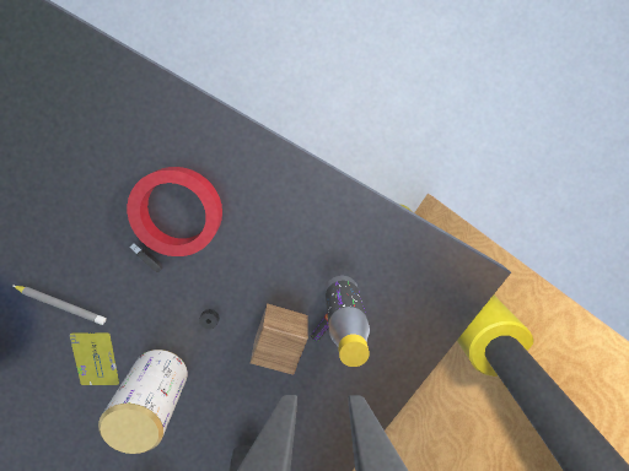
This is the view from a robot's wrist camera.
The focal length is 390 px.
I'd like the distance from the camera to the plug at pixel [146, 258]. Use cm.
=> Relative to the camera, the plug at pixel [146, 258] sits at a depth of 49.0 cm.
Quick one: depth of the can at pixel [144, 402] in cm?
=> The picture puts the can at pixel [144, 402] at a depth of 45.2 cm.
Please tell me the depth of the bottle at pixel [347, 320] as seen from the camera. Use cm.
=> The distance from the camera to the bottle at pixel [347, 320] is 41.8 cm.
